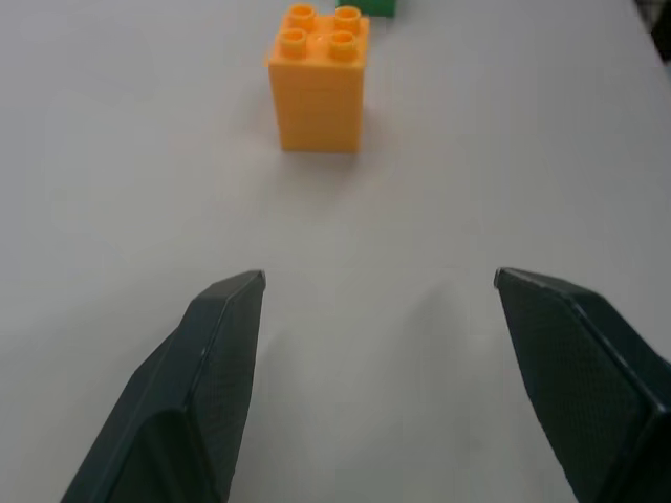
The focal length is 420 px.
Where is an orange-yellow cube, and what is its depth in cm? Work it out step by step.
Position in the image: (317, 77)
Opposite edges: (269, 74), (363, 81)
Size in pixels = sqrt((363 - 269)^2 + (81 - 74)^2) = 94 px
True size: about 3.0 cm
Distance = focal length * true size / size in pixels = 420 * 3.0 / 94 = 13.4 cm
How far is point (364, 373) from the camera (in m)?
0.102
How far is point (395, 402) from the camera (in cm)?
9.7
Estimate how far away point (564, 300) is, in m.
0.070
